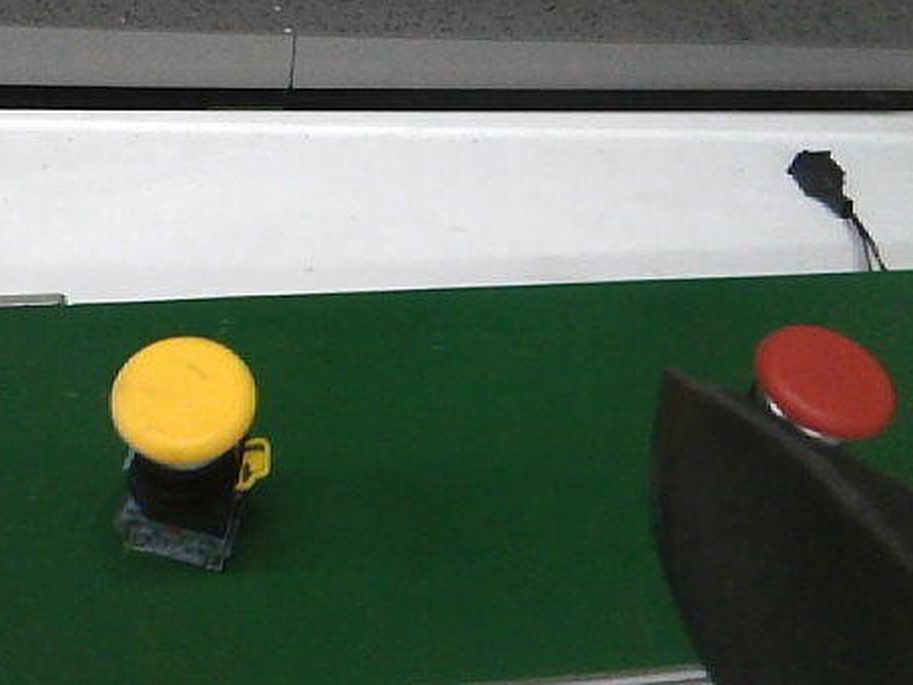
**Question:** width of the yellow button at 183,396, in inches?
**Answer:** ~1.4 inches

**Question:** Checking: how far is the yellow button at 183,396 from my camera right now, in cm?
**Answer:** ~25.8 centimeters

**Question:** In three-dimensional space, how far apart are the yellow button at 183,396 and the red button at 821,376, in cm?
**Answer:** ~18.5 centimeters

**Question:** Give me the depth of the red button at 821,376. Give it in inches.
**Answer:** ~11.4 inches

